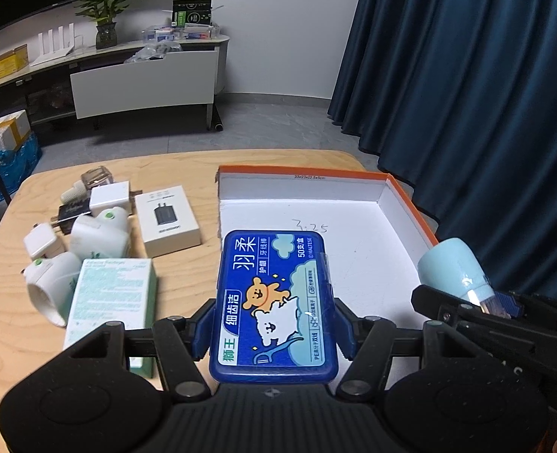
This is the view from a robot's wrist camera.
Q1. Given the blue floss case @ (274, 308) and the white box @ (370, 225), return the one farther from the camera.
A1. The white box.

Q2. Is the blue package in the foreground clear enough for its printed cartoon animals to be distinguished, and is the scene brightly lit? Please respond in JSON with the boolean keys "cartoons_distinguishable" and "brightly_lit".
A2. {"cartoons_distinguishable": true, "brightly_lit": true}

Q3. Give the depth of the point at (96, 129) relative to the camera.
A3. Roughly 44.6 inches.

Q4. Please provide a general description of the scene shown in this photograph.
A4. The photograph shows a wooden table in an indoor room, with a black gripper in the foreground near a blue package decorated with cartoon animals. Various small items are grouped on the left side of the table, and a shallow white bin with an orange-red rim stands near the centre. A desk and a dark blue curtain are visible in the background.

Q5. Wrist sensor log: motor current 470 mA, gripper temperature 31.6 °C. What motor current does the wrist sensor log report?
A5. The reported motor current is 470 mA.

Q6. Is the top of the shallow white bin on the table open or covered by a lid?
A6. The top of the white bin is open.

